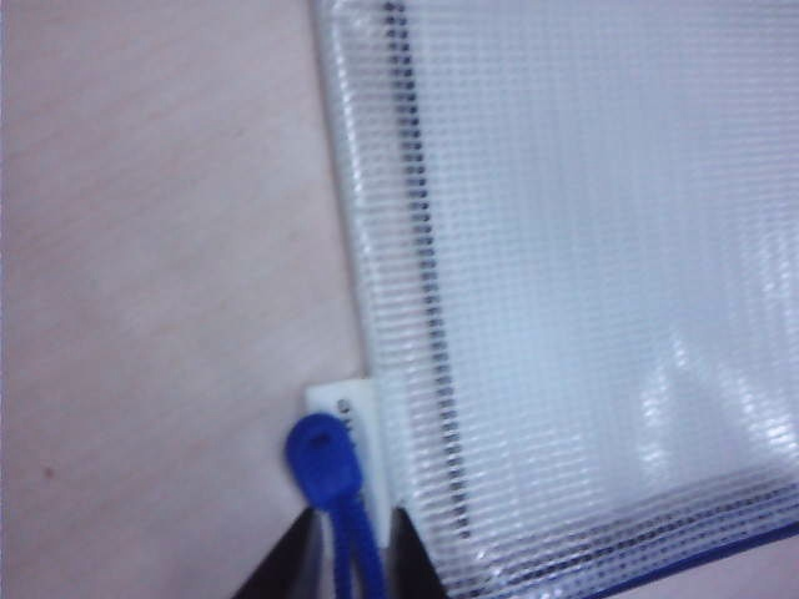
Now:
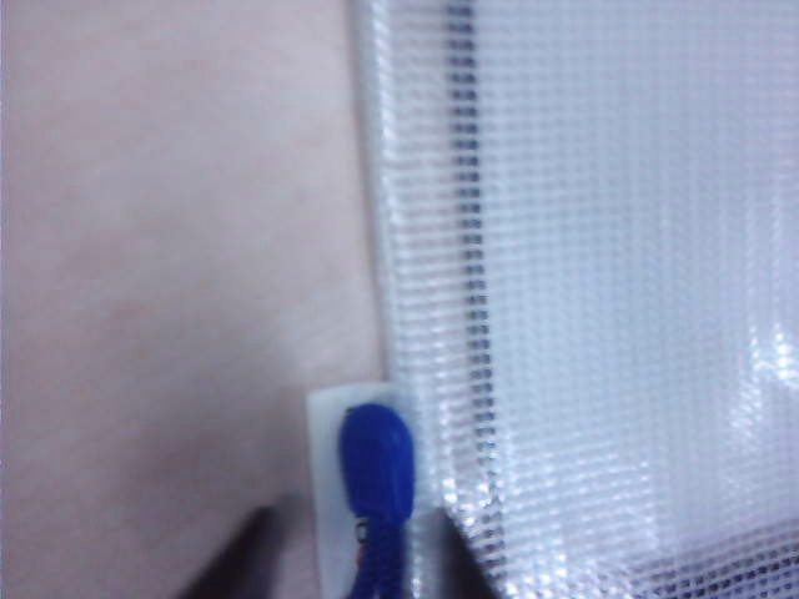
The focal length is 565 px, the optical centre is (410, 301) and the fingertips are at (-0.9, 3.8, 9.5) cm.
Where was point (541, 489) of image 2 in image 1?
[497, 460]
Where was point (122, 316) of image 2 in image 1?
[156, 334]
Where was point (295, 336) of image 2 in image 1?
[292, 344]
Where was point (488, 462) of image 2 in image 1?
[454, 439]
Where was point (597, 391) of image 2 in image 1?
[535, 380]
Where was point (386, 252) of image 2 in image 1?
[361, 276]
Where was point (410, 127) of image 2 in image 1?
[374, 182]
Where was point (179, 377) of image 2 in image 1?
[202, 381]
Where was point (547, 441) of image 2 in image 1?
[498, 421]
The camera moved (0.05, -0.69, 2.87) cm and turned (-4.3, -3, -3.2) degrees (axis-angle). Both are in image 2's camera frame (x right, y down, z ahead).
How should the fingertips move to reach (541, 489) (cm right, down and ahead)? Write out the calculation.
In image 1: (497, 460)
Lens distortion: small
With the camera's turn undone = (497, 460) rotated by (4.3, 3, 3.2) degrees = (518, 422)
Shift in y = 422 − 489 = -67 px
Pixels from centre = 422 − 301 = 121 px
Depth = (focal length × move down − pixels from centre × move ahead) ÷ shift = (565 × (-0.69) − 121 × 2.87) ÷ (-67) = (-389.85 − 347.27) ÷ (-67) = -737.12 ÷ (-67) = 11.0 cm
Right of the camera = (x − centre x) × depth ÷ focal length = (541 − 410) × 11.0 ÷ 565 = 2.6 cm
Down from the camera = (y − centre y) × depth ÷ focal length = (489 − 301) × 11.0 ÷ 565 = 3.7 cm
From the fingertips = (right, down, depth) − fingertips = (2.6, 3.7, 11.0) − (-0.9, 3.8, 9.5) = (3.5, -0.1, 1.5) cm
Would the fingertips close on that exact spot? maybe
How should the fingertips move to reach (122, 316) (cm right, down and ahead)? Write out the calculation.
In image 1: (156, 334)
Lens distortion: small
With the camera's turn undone = (156, 334) rotated by (4.3, 3, 3.2) degrees = (191, 278)
Shift in x = 191 − 122 = 69 px
Pixels from centre = 191 − 410 = -219 px
Depth = (focal length × move right − pixels from centre × move ahead) ÷ shift = (565 × 0.05 − (-219) × 2.87) ÷ 69 = (28.25 − (-628.53)) ÷ 69 = 656.78 ÷ 69 = 9.5 cm
Right of the camera = (x − centre x) × depth ÷ focal length = (122 − 410) × 9.5 ÷ 565 = -4.8 cm
Down from the camera = (y − centre y) × depth ÷ focal length = (316 − 301) × 9.5 ÷ 565 = 0.3 cm
From the fingertips = (right, down, depth) − fingertips = (-4.8, 0.3, 9.5) − (-0.9, 3.8, 9.5) = (-3.9, -3.5, 0.0) cm
Would the fingertips close on that exact spot? no
